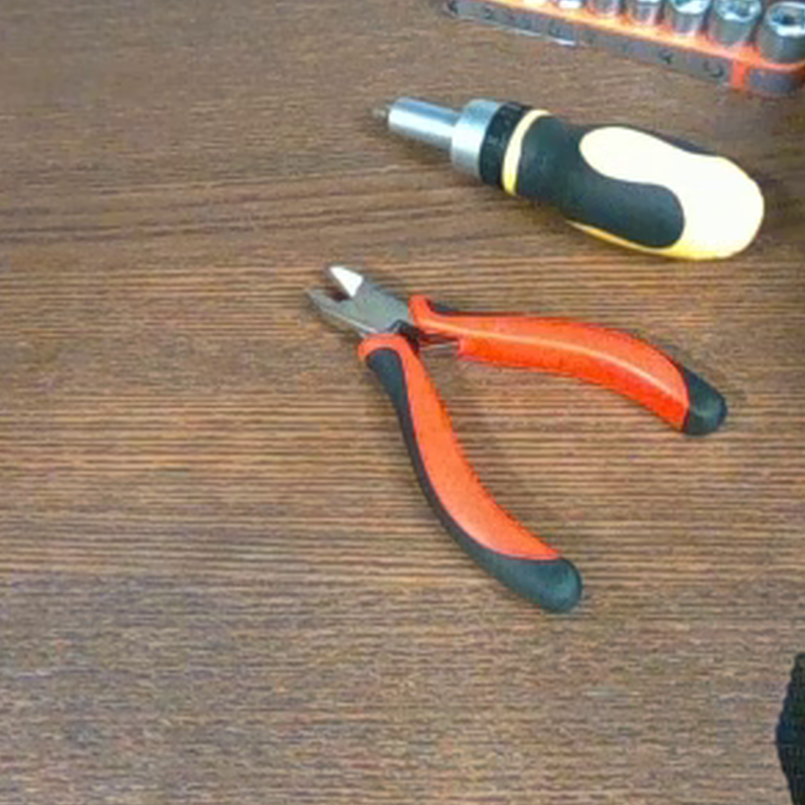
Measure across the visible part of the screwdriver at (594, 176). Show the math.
Actual size ~ 11.2 cm
Edges: (385, 120), (760, 222)
Apparent size = sqrt((760 - 385)**2 + (222 - 120)**2) = 389 px
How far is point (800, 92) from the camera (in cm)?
27.5
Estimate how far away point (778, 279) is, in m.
0.239
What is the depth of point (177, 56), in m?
0.319
